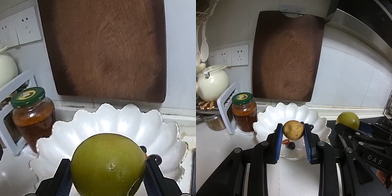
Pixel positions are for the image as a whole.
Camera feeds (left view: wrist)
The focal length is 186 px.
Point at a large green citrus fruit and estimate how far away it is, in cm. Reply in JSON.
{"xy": [108, 171], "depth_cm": 9.6}
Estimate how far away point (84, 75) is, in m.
0.407
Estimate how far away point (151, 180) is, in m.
0.097
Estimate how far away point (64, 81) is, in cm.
43.8
